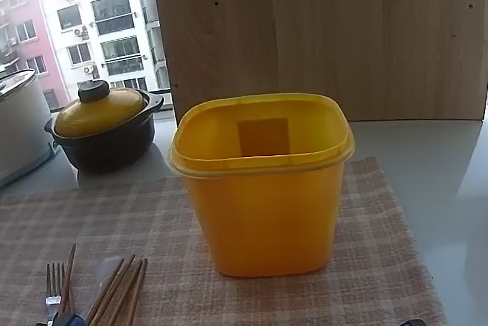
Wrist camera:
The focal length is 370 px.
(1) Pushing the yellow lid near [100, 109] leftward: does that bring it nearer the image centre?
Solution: No.
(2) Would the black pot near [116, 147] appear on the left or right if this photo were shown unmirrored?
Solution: Left.
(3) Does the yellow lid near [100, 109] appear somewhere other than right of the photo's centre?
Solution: Yes.
